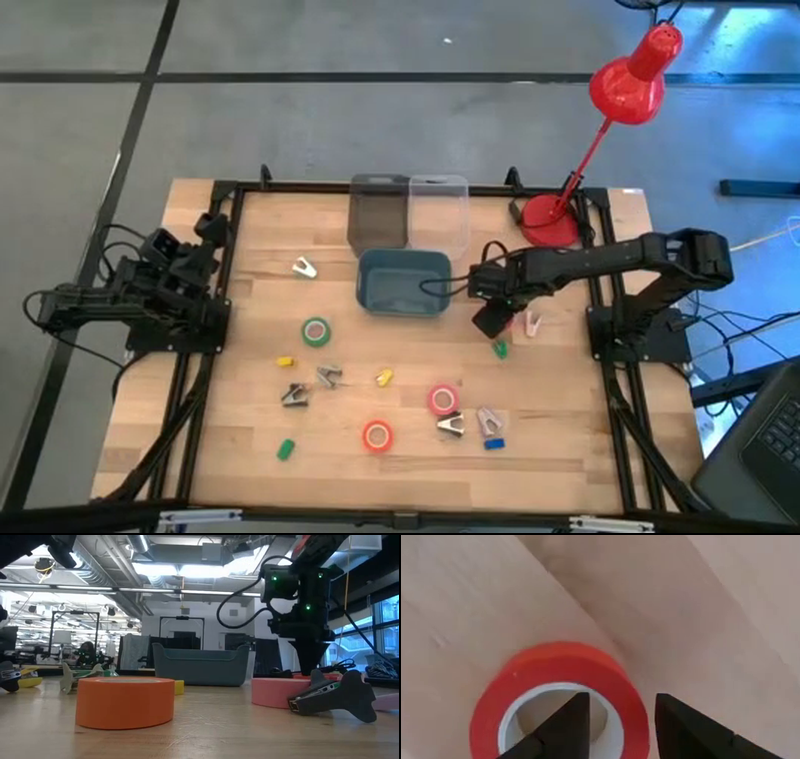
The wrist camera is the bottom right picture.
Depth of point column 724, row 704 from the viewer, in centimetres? 14.1
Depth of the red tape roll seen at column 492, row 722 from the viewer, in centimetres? 10.8
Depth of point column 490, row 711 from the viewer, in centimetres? 10.8
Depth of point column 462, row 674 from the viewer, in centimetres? 12.6
